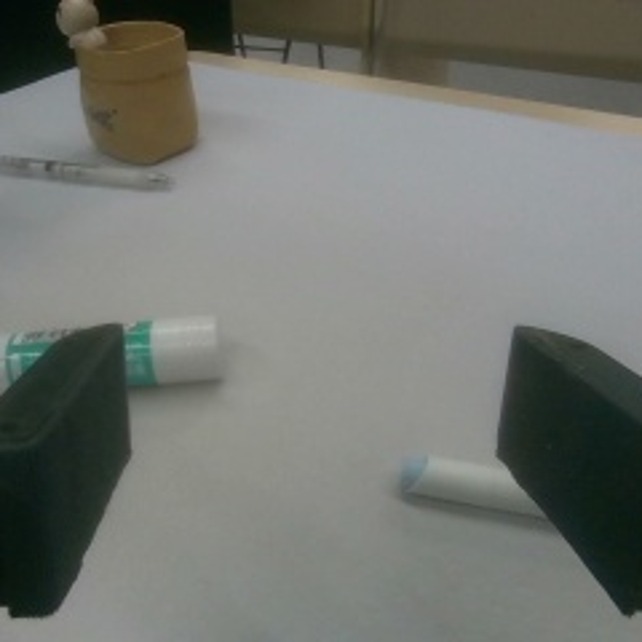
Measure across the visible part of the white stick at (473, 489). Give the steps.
Real span ~ 1.4 cm
Edges: (470, 507), (478, 463)
Span in the image = sqrt((478 - 470)**2 + (507 - 463)**2) = 45 px
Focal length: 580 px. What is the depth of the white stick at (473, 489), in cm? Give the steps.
Depth = focal length * real span / span in the image = 580 * 1.4 / 45 = 18.0 cm
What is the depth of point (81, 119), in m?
0.495
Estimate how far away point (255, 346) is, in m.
0.254
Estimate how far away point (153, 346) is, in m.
0.223
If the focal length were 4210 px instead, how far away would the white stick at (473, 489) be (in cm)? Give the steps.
Depth = focal length * real span / span in the image = 4210 * 1.4 / 45 = 131.0 cm
